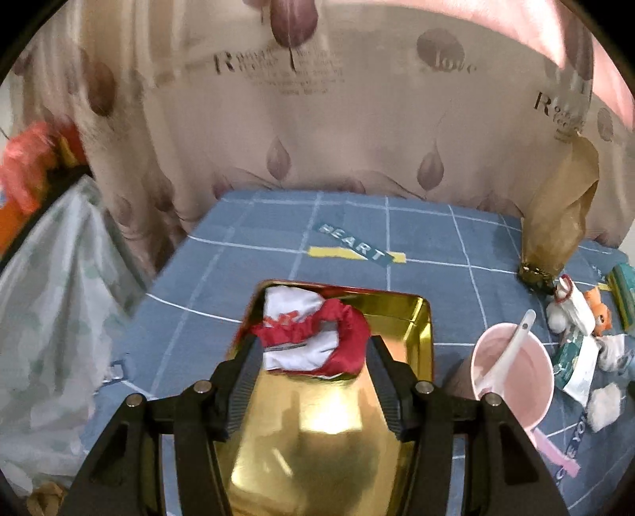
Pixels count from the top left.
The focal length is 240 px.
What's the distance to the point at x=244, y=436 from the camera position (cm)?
18.7
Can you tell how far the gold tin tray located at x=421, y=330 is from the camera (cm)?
22.2
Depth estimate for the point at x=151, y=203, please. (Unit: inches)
20.2
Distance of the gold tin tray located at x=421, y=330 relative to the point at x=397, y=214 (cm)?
23.6
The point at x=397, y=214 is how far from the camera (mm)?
393
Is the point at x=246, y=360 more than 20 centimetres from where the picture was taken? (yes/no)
no
